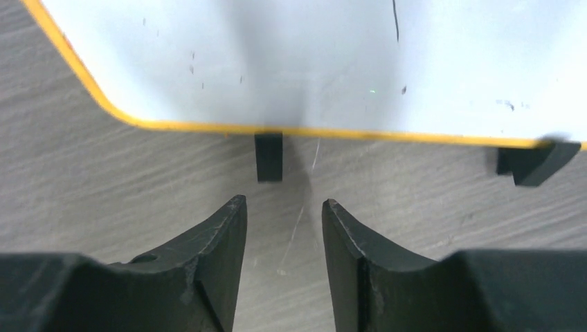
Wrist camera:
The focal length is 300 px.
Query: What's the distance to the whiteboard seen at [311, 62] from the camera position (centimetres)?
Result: Its depth is about 11.5 cm.
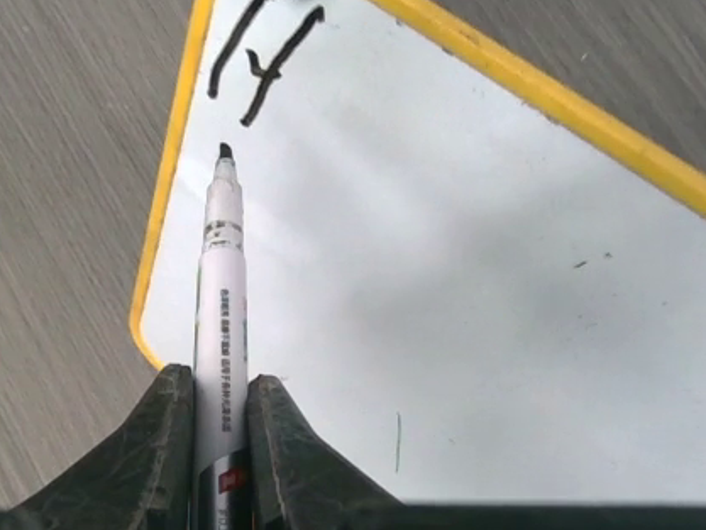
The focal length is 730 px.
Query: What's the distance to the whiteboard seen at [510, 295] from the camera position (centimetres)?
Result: Its depth is about 20.5 cm.
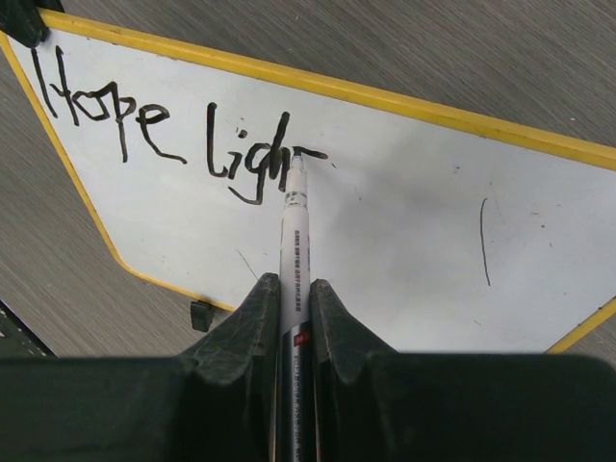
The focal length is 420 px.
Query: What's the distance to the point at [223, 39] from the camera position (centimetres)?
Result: Its depth is about 33.8 cm.
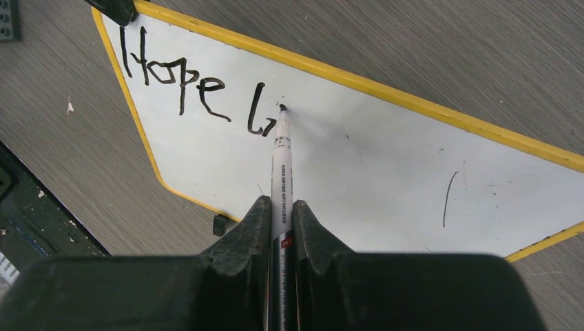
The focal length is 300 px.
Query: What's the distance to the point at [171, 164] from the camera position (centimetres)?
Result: Its depth is about 28.7 cm.
